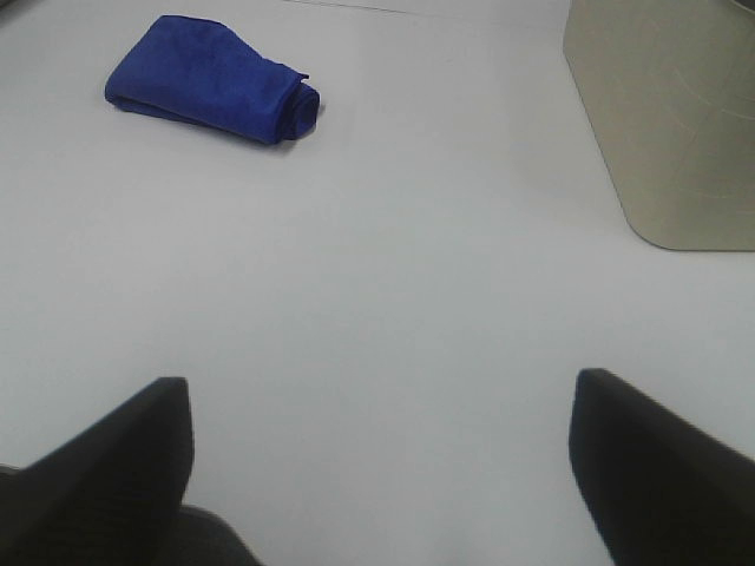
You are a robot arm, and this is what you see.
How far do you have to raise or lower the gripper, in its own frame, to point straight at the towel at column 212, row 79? up by 1.5in
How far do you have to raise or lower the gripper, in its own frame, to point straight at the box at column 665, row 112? up by 1.1in
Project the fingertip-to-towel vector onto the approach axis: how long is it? about 16.0in
